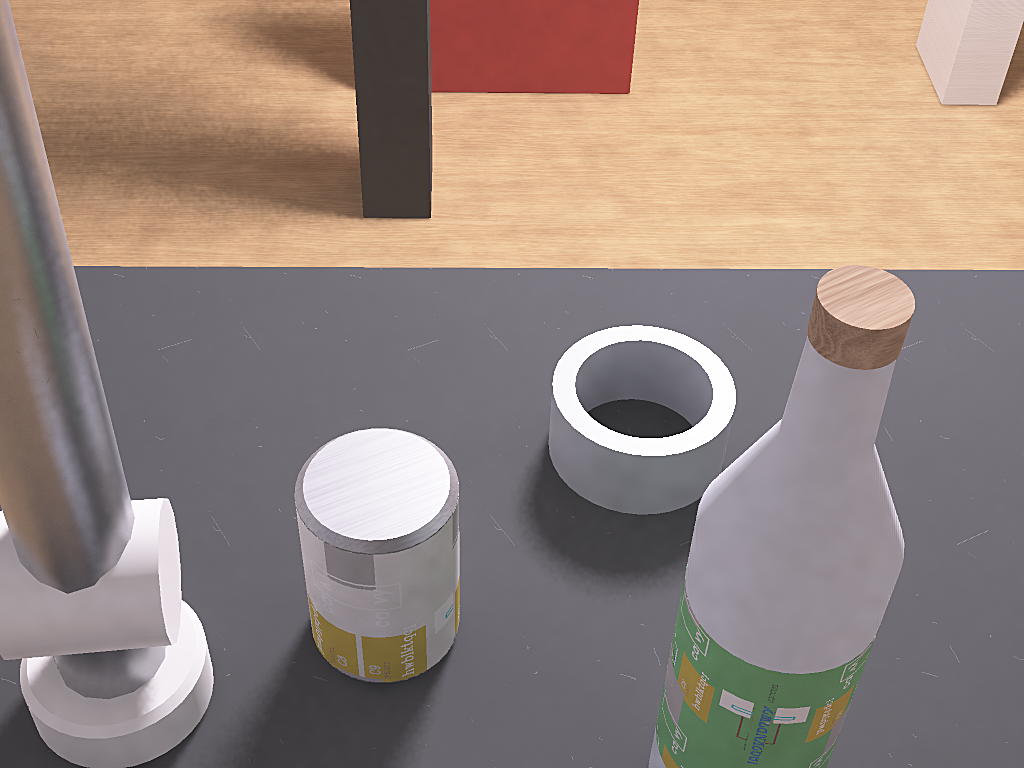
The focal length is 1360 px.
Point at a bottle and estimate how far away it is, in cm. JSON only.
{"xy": [793, 554], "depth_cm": 46.7}
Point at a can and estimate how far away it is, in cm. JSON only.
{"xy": [380, 553], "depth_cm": 58.9}
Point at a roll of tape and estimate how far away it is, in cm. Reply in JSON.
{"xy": [651, 378], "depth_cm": 79.3}
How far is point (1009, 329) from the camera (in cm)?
86.0
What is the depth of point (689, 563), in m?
0.52
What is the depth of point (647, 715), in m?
0.66
